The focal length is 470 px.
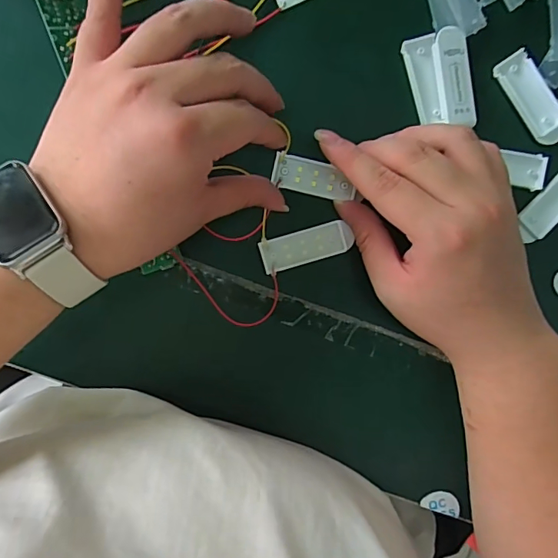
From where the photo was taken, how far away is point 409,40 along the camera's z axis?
0.279m

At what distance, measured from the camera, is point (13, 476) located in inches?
8.36

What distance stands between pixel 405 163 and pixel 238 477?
0.181 meters

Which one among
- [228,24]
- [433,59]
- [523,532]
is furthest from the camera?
[433,59]

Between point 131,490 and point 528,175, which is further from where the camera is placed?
point 528,175

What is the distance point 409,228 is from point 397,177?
0.027 meters

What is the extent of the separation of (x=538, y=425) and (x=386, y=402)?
3.40 inches

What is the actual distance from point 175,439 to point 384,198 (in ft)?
0.542

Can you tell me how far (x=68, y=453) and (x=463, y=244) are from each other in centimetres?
21.7

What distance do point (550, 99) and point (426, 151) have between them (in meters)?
0.106

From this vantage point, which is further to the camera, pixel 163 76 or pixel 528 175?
pixel 528 175

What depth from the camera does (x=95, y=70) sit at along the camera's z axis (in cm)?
20.7

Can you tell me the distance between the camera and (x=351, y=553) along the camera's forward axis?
23.6cm

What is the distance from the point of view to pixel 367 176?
242 millimetres

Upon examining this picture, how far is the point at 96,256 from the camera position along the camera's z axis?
209mm

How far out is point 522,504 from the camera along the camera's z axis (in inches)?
9.95

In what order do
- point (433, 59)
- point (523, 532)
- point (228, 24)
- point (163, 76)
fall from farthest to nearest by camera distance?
1. point (433, 59)
2. point (523, 532)
3. point (228, 24)
4. point (163, 76)

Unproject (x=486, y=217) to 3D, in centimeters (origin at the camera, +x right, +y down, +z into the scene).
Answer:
(10.2, -3.0, 23.1)

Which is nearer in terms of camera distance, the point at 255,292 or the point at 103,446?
the point at 103,446

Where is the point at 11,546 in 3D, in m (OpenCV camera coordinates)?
(-0.097, 0.097, 0.171)

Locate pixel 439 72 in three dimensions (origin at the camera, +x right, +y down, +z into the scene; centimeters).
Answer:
(9.4, -12.1, 27.7)

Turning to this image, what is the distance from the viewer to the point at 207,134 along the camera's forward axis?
199 millimetres

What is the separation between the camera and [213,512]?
22.0 cm
